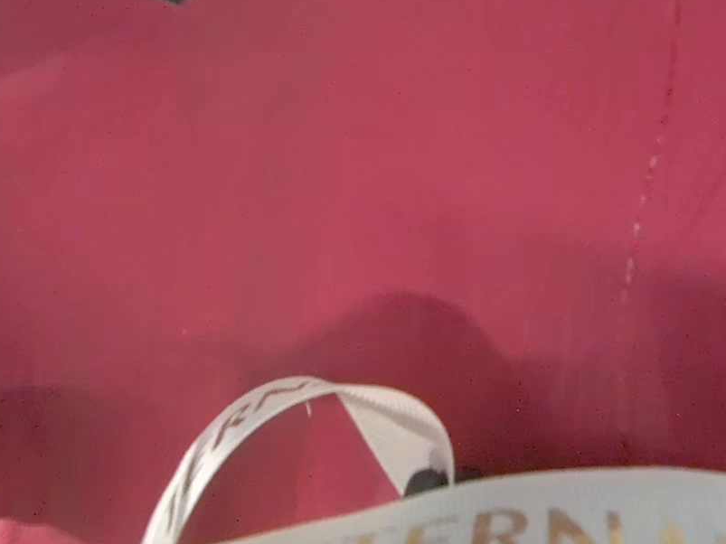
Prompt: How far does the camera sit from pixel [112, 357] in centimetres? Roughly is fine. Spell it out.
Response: Seventeen centimetres

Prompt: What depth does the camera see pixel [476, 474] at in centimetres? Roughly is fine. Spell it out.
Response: Twelve centimetres

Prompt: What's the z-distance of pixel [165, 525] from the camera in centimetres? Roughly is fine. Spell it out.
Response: Fourteen centimetres

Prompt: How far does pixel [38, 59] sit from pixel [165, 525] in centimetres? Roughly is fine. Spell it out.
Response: Twelve centimetres

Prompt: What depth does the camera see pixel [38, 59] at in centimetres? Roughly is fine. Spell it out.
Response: Eighteen centimetres

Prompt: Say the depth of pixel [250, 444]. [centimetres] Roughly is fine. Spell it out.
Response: Fourteen centimetres

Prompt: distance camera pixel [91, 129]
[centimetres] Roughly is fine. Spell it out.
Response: Seventeen centimetres

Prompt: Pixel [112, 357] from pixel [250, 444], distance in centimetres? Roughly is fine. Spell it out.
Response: Five centimetres

